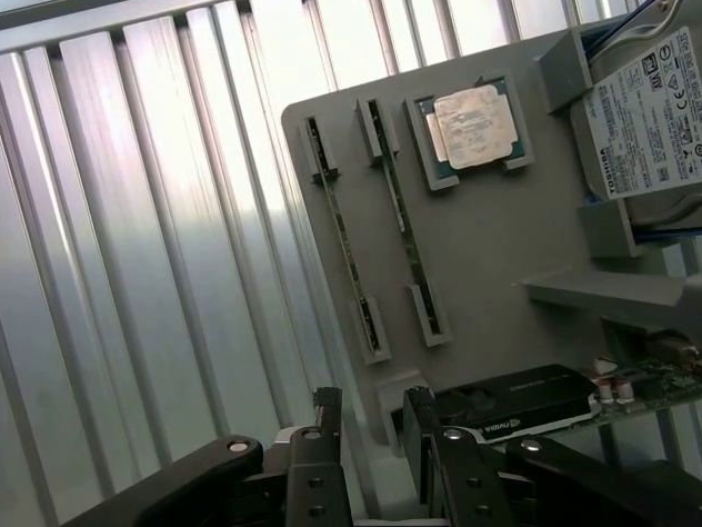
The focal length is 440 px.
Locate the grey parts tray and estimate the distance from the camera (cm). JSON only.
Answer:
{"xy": [484, 274], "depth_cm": 26.6}

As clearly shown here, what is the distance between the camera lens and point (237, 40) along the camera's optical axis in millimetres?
271

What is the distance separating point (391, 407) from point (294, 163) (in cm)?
15.1

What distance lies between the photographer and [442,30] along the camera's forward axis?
0.274m

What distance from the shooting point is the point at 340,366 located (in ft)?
0.898

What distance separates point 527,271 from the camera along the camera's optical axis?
0.878ft

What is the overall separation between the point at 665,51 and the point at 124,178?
28.8 centimetres

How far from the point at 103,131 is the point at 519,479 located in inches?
11.36

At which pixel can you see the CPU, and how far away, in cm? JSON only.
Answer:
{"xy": [473, 128], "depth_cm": 25.3}

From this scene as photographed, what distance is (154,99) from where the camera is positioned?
0.270 metres

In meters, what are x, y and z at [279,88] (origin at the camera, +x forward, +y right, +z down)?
(0.271, -0.044, -0.108)

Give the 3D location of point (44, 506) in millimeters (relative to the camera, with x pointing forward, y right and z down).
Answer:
(269, -192, 152)

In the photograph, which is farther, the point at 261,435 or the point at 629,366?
the point at 261,435

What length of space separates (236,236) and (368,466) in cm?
16.7

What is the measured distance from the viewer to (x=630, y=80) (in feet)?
0.677

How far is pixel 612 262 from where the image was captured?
10.58 inches

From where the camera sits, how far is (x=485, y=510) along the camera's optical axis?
7.5 cm

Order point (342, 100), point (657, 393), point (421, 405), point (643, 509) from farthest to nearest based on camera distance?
point (342, 100) > point (657, 393) > point (421, 405) > point (643, 509)

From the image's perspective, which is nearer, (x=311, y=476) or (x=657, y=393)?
(x=311, y=476)
